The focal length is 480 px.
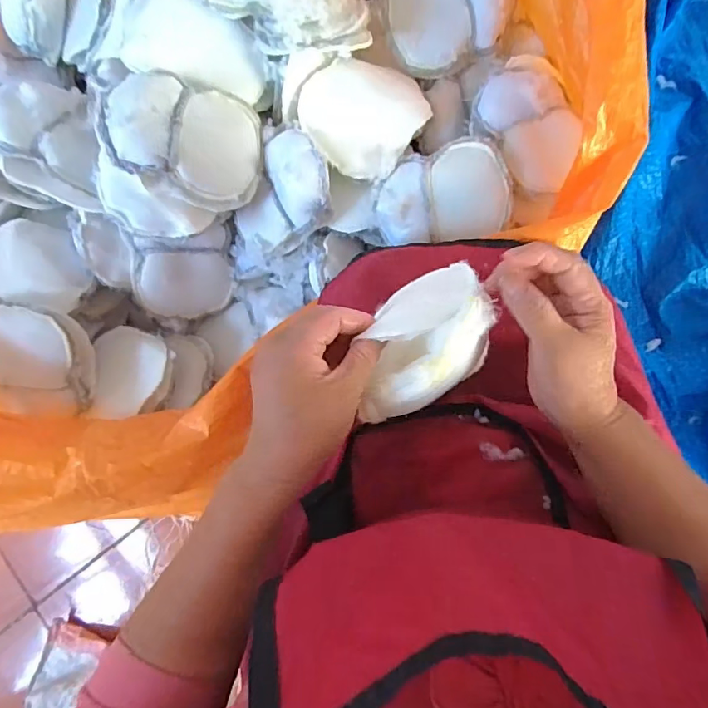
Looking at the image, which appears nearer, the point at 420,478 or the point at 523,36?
the point at 420,478

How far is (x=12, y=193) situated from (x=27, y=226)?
4.8 cm

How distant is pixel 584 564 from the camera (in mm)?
252

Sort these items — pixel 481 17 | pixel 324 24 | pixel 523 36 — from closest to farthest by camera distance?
1. pixel 324 24
2. pixel 481 17
3. pixel 523 36

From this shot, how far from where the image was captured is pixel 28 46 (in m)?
0.724

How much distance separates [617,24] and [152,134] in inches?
19.58

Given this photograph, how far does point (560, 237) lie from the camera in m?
0.554

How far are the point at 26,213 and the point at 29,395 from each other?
0.256 meters

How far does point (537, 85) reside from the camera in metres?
0.606

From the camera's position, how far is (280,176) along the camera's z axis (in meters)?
0.619

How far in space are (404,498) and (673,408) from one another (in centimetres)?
57.3

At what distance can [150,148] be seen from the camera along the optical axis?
557 millimetres

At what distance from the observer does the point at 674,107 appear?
0.751 meters

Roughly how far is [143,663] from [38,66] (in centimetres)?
85.1

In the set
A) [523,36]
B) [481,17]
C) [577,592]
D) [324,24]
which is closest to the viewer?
[577,592]

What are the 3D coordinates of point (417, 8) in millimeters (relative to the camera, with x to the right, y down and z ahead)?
(85, -449, 635)

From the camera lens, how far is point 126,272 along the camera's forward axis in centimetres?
68.3

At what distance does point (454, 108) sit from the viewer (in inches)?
26.36

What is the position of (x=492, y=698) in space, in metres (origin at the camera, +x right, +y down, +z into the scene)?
(0.059, 0.147, 0.198)

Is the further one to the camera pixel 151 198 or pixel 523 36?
pixel 523 36

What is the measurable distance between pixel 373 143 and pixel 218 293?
1.034 feet

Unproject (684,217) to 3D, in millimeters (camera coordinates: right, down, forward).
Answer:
(532, -220, 746)
